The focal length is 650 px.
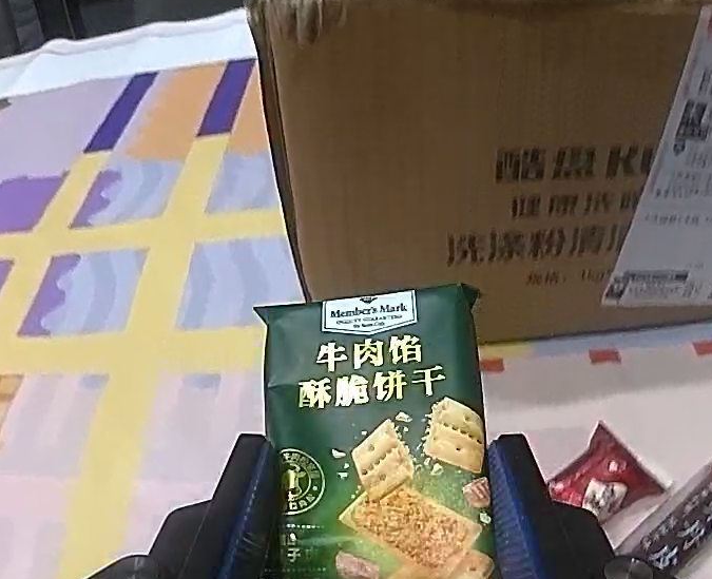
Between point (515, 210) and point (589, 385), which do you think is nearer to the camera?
point (515, 210)

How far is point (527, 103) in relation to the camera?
18.6 cm

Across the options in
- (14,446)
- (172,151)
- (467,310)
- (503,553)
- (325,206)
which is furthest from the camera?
(172,151)

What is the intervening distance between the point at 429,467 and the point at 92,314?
23.6 cm

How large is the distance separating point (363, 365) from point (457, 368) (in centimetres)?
1.9

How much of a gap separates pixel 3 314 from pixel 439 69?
0.260 m

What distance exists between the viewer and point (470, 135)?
194 millimetres

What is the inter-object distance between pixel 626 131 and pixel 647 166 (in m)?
0.018

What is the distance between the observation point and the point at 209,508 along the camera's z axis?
0.303 feet

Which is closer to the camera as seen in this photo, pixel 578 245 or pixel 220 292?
pixel 578 245

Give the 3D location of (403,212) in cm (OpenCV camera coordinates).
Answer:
(1.6, -2.6, 21.4)

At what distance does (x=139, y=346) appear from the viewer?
285mm

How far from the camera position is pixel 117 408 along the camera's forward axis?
259 millimetres

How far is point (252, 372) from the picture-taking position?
0.268 metres

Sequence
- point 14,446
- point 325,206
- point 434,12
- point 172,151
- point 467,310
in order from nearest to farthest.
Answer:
point 467,310, point 434,12, point 325,206, point 14,446, point 172,151

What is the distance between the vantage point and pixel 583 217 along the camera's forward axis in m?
0.218

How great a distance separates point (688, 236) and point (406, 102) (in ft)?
0.406

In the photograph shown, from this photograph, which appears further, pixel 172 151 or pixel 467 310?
pixel 172 151

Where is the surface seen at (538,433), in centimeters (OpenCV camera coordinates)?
(6.9, 5.5, 23.4)

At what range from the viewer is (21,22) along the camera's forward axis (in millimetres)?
1434

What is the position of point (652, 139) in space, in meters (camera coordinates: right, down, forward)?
(0.098, -0.050, 0.195)

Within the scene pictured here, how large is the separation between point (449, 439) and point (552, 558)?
4.2 centimetres

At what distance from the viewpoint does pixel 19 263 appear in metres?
0.342
